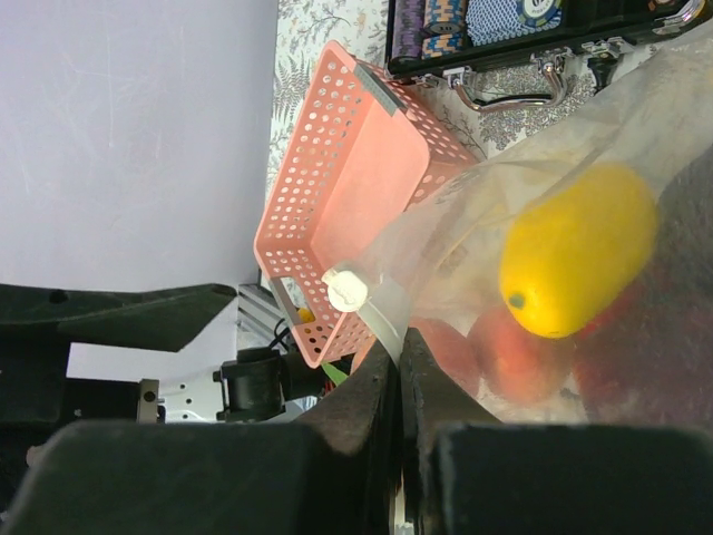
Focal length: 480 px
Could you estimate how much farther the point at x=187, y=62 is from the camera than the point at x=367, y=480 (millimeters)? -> 739 mm
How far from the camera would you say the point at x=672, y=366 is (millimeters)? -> 181 mm
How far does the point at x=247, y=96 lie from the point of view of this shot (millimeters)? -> 853 mm
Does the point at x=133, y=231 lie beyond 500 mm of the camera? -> yes
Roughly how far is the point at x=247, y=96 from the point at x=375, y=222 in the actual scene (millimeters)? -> 423 mm
